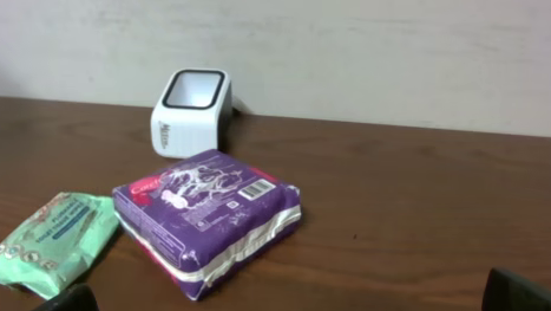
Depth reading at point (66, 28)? Looks like 622 mm.
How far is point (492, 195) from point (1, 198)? roughly 553 mm
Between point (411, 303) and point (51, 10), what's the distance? About 657 mm.
